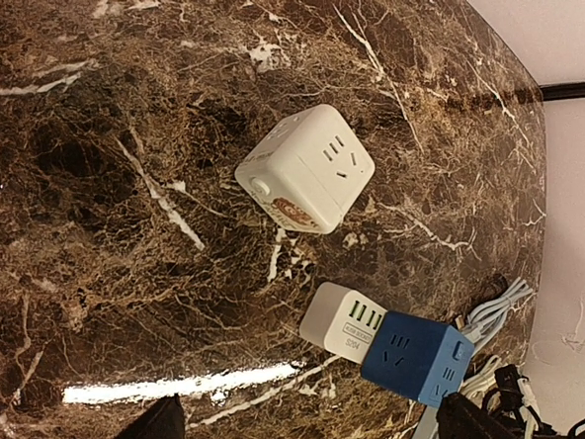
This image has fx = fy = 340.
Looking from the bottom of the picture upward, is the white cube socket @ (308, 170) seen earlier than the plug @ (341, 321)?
no
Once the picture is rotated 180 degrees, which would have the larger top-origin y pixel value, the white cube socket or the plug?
the white cube socket
